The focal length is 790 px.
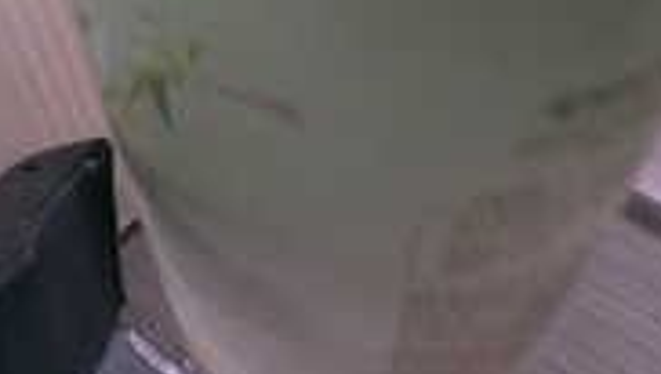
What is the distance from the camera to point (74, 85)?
0.630ft

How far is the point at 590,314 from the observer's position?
237 mm

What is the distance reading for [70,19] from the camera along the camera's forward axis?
0.586 ft

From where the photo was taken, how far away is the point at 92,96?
7.89 inches
